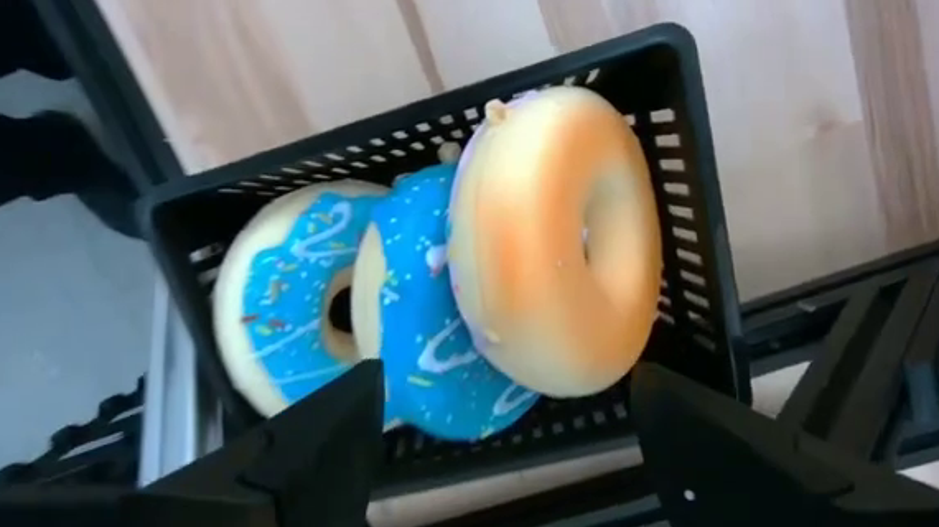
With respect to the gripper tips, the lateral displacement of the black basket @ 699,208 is 0.054 meters to the right.
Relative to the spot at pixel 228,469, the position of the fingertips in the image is higher.
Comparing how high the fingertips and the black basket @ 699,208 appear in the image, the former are lower.
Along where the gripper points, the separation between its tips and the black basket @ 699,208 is 0.046 meters.
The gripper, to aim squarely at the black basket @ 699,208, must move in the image up.
